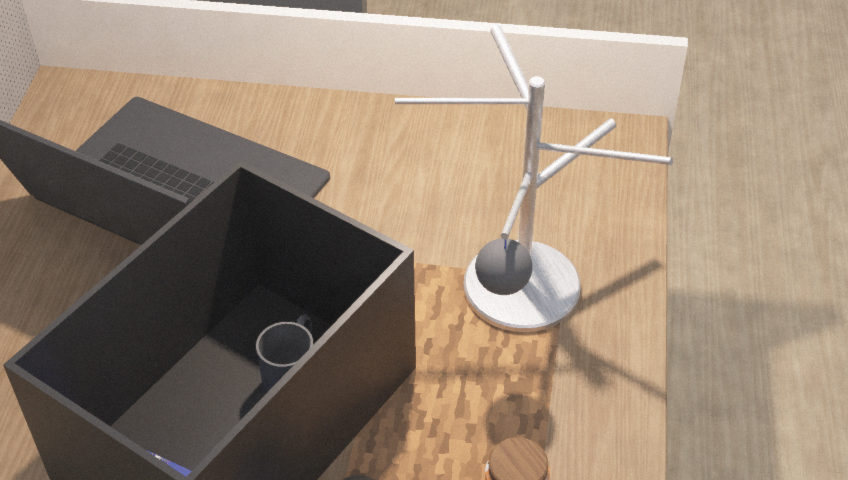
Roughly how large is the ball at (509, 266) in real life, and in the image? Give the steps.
True size ≈ 6.5 cm
Endpoints: (475, 266), (532, 266)
Size in pixels = 532 − 475 = 57 px
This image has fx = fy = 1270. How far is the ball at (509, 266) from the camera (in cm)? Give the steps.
Depth = focal length × true size / size in pixels = 1270 × 6.5 / 57 = 144.8 cm
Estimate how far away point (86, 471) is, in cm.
139.4
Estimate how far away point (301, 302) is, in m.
1.66
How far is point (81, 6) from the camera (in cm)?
192.2
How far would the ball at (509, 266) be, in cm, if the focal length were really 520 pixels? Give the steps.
Depth = focal length × true size / size in pixels = 520 × 6.5 / 57 = 59.3 cm
